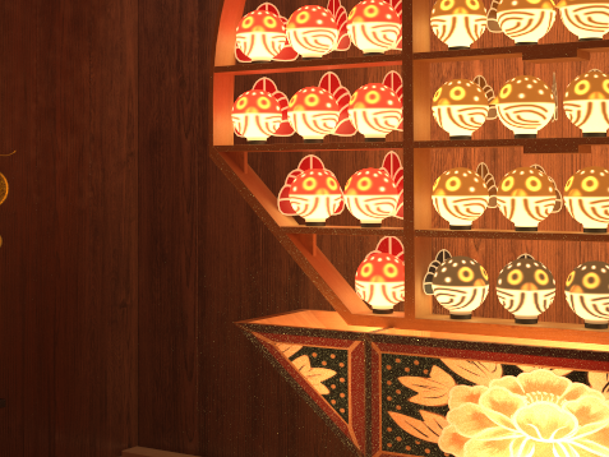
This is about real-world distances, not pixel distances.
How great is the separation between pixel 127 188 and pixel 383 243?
1335 millimetres

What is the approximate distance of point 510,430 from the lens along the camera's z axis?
2.58 metres

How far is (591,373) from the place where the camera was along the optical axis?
248cm

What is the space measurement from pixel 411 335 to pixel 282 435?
1009 millimetres

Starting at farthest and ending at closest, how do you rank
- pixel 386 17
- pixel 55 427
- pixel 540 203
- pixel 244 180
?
1. pixel 55 427
2. pixel 244 180
3. pixel 386 17
4. pixel 540 203

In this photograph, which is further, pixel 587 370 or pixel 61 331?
pixel 61 331

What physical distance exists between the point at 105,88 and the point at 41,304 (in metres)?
0.78

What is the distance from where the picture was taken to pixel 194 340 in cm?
397

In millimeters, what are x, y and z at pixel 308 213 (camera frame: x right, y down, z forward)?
(10, -40, 2990)

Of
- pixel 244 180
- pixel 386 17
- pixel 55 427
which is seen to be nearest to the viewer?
pixel 386 17

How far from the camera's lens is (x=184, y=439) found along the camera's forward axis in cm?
401

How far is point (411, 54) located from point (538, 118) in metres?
0.36

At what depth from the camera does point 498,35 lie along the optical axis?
11.0 feet

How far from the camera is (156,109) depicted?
4020mm

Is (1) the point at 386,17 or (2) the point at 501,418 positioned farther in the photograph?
(1) the point at 386,17

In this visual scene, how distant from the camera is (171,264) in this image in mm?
4009

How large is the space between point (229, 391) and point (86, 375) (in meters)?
0.49

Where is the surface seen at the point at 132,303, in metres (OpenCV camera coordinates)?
(-0.62, 0.27, 4.07)

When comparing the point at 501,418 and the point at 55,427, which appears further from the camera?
the point at 55,427

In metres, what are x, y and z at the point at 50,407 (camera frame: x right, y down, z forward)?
(-0.83, 0.58, 3.73)

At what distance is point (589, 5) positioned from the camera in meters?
2.56

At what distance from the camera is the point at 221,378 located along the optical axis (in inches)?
154

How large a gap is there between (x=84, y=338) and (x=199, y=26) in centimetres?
115
